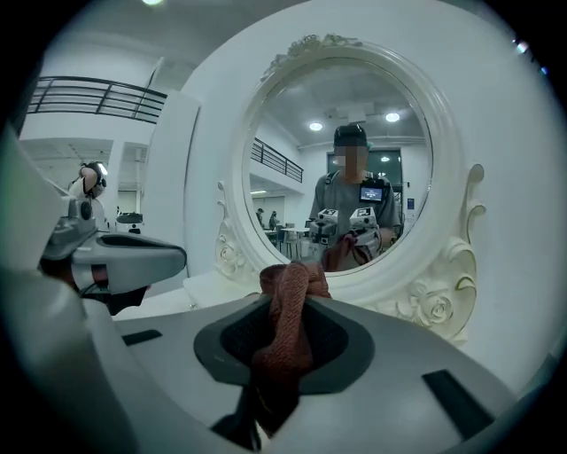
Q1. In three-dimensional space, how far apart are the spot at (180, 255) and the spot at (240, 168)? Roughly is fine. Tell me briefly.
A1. 34 cm or so.

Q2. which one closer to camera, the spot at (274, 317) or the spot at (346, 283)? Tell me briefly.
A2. The spot at (274, 317), by the look of it.

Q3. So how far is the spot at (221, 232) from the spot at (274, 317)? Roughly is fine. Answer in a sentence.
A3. I get 41 cm.

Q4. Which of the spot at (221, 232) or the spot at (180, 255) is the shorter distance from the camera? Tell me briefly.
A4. Going with the spot at (180, 255).

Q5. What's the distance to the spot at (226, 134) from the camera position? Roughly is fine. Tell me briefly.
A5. Close to 42 cm.

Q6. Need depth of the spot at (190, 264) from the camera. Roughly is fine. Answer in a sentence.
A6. Its depth is about 79 cm.

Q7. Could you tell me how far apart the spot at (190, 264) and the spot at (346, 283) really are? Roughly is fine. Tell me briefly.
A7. roughly 97 cm

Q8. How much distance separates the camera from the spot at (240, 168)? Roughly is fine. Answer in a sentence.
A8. That's 38 cm.

